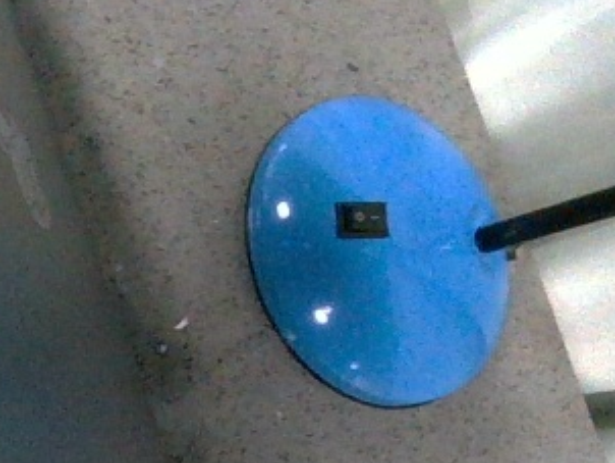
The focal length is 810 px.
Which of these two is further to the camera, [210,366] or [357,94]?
[357,94]

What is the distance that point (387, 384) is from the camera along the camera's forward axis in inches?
13.44

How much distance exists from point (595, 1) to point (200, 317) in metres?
0.226

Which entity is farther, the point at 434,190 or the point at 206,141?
the point at 434,190

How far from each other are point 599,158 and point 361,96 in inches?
5.07

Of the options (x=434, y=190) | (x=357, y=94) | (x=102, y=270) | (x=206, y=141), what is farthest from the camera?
(x=357, y=94)

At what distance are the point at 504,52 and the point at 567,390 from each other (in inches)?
6.86

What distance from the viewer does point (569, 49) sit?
1.325ft

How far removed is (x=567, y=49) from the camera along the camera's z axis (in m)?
0.405

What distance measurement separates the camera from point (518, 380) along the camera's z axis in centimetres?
40.6

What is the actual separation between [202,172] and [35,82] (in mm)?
76

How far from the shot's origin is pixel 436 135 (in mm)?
391

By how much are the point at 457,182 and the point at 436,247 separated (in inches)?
1.50

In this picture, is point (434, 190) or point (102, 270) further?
point (434, 190)

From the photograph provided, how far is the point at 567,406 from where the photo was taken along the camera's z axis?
1.383 ft

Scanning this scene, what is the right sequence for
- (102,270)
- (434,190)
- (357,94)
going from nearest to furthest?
(102,270)
(434,190)
(357,94)

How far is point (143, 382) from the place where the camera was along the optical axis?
11.31 inches

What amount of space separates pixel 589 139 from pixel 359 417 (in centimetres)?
18.6

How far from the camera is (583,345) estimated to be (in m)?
0.429

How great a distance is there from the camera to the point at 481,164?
1.436 feet

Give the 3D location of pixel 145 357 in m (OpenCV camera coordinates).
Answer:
(-0.060, 0.047, 0.293)

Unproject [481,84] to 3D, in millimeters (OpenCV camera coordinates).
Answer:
(89, -75, 449)

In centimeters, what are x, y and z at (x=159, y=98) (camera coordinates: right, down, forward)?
(-6.0, -5.3, 33.2)
